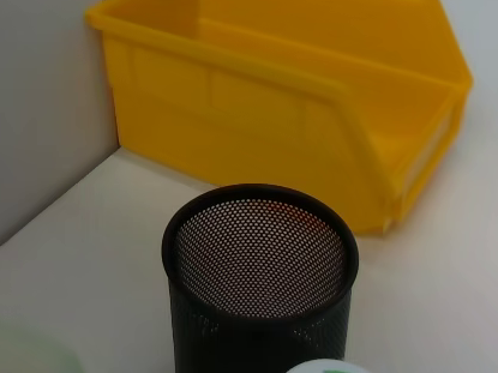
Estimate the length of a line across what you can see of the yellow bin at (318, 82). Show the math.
Real size: about 25.6 cm
Edge pixels: (91, 9), (457, 131)
Size in the image = sqrt((457 - 91)^2 + (131 - 9)^2) = 386 px
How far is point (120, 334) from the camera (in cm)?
40.9
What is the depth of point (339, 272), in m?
0.320
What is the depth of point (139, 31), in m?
0.459
